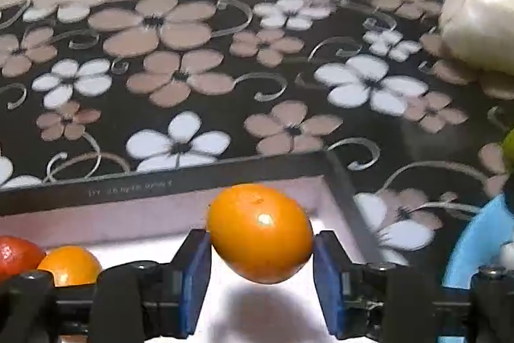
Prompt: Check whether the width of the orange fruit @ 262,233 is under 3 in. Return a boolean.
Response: true

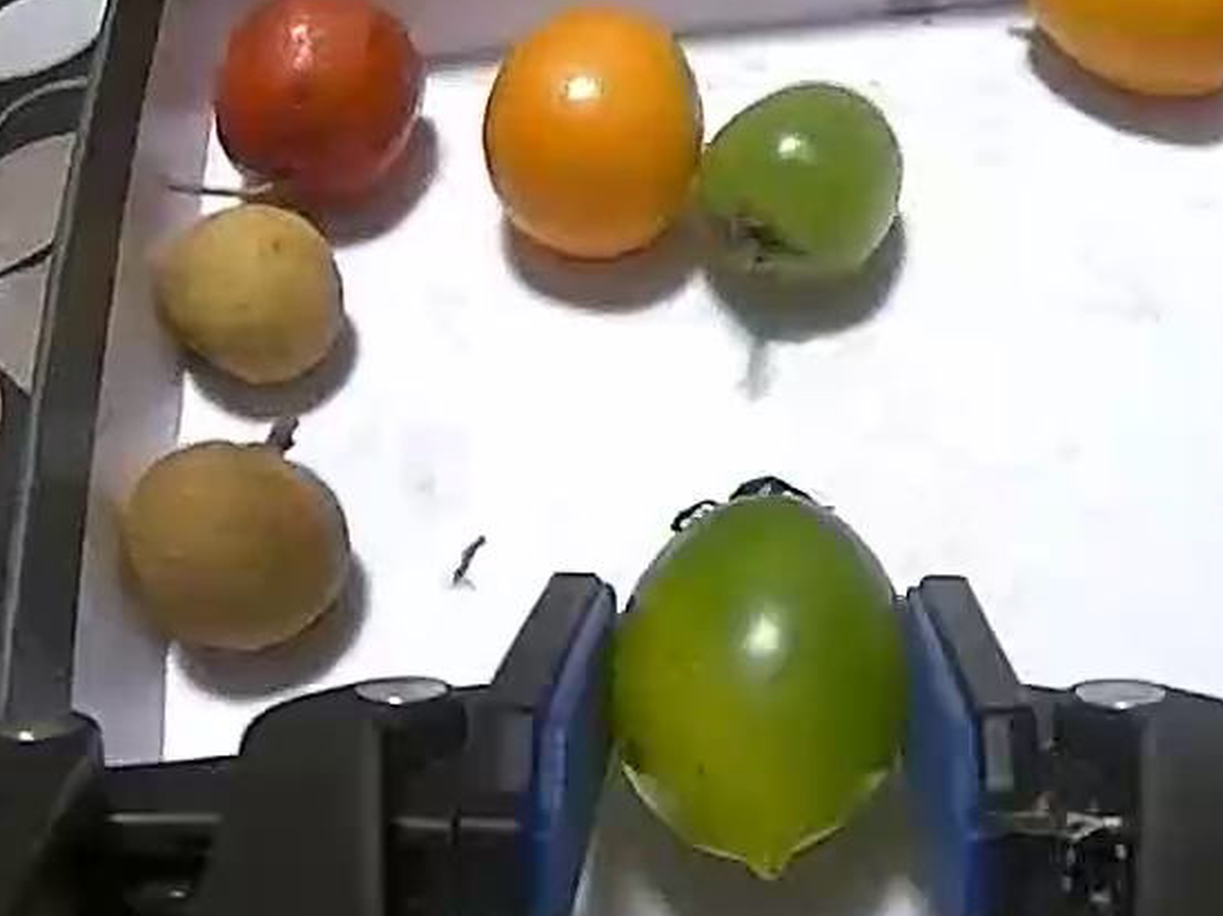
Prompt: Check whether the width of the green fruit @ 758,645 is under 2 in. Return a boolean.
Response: true

